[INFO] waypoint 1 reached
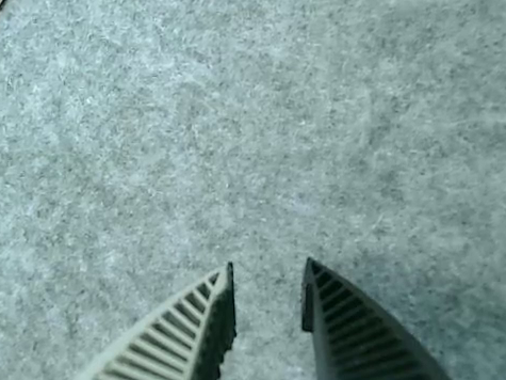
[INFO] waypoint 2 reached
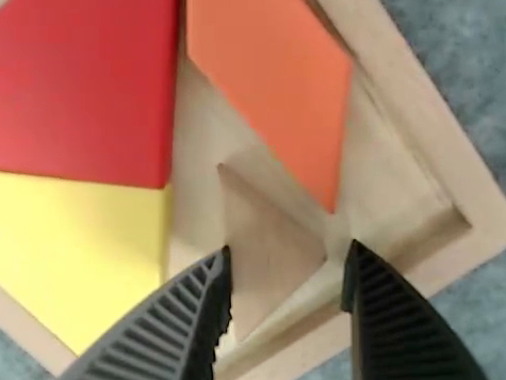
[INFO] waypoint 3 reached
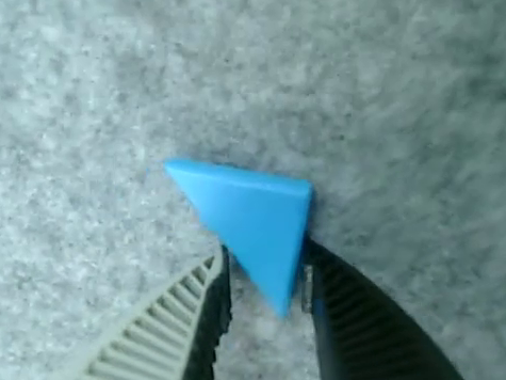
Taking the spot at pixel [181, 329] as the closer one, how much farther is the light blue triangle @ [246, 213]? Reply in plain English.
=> I'd say 1.5 inches.
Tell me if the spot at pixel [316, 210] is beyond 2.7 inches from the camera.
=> Yep.
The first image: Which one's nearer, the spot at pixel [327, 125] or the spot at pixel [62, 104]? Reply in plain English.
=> The spot at pixel [327, 125] is closer.
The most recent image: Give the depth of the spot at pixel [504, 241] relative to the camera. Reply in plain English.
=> Around 5.7 inches.
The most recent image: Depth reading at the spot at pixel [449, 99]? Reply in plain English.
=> Estimated at 5.4 inches.
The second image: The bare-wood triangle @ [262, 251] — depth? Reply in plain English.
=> 5.0 inches, roughly.
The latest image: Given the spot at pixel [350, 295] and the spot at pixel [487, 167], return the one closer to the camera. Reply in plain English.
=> The spot at pixel [350, 295], I think.
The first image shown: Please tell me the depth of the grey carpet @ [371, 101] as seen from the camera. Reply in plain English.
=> The depth is 6.1 inches.
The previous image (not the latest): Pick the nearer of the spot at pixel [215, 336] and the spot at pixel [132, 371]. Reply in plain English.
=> The spot at pixel [132, 371], it seems.
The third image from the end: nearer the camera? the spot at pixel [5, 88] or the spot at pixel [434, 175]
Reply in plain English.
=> Going with the spot at pixel [434, 175].
